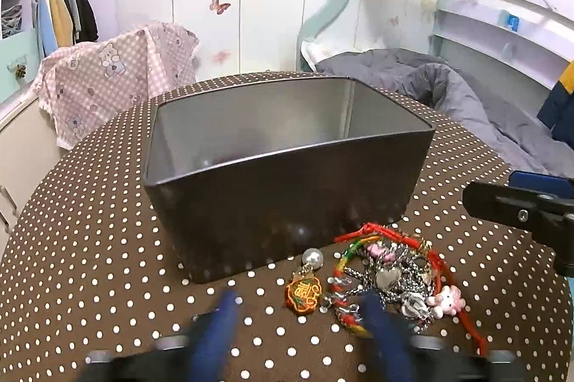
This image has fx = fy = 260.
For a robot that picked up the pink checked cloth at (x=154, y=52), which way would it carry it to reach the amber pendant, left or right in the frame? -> right
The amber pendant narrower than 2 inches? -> yes
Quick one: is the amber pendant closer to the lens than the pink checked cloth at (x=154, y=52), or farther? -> closer
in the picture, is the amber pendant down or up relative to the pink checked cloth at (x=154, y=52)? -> down
